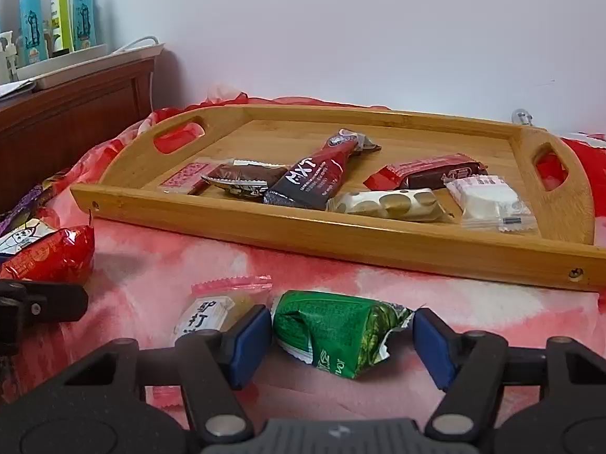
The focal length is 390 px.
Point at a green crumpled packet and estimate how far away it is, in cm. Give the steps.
Location: (340, 331)
Edges: (329, 372), (346, 295)
Span in pixels = sqrt((346 - 329)**2 + (372 - 295)**2) = 79 px
Physical span ~ 2.8 cm
Distance = focal length * physical span / span in pixels = 390 * 2.8 / 79 = 13.8 cm
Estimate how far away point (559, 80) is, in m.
0.523
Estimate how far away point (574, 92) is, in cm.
52.3
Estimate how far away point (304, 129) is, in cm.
40.3
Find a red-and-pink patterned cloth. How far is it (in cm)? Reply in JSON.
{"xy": [476, 305], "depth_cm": 17.5}
